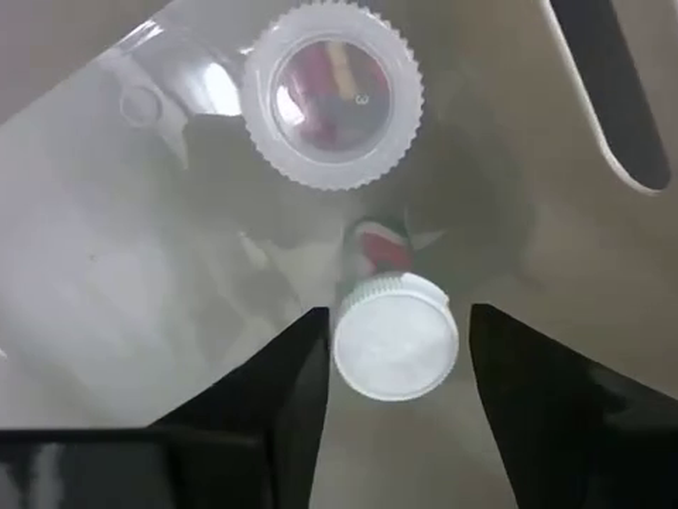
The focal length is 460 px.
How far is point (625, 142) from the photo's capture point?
13.6cm

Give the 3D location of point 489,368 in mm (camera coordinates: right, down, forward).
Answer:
(31, 23, 92)

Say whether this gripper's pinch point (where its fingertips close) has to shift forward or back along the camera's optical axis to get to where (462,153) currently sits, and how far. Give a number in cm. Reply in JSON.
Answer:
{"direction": "forward", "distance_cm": 2.5}

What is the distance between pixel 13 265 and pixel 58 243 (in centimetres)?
1.7

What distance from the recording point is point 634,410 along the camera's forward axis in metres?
0.058

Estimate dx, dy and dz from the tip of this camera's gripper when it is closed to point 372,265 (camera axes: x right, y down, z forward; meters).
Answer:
(-0.007, -0.015, 0.026)

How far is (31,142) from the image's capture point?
135 millimetres

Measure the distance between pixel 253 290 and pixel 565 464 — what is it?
10.4cm

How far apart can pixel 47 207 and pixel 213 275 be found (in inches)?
2.11

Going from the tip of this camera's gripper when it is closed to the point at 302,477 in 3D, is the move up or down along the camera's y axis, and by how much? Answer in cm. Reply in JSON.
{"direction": "down", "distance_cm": 2.0}

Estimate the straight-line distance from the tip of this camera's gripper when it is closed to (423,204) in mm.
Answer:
47

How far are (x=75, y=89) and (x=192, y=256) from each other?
0.056 meters

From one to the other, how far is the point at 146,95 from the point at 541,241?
12.0 cm

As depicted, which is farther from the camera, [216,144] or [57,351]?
[57,351]

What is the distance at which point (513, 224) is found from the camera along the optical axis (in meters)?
0.135

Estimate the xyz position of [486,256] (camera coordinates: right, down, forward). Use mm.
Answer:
(47, 1, 143)

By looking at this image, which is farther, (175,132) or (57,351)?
(57,351)

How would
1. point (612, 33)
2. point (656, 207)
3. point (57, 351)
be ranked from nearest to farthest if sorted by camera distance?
point (656, 207) < point (612, 33) < point (57, 351)

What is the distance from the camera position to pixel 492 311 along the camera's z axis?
3.84 inches

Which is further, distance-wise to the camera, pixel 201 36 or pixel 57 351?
pixel 57 351

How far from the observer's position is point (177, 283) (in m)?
0.149

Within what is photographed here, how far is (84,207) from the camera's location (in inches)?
5.65

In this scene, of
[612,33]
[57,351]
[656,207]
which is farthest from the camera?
[57,351]

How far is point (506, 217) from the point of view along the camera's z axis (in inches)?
5.33

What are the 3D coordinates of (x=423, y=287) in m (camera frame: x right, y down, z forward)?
(0.017, 0.007, 0.091)

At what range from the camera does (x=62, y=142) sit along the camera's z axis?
13.7 cm

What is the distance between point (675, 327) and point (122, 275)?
149 millimetres
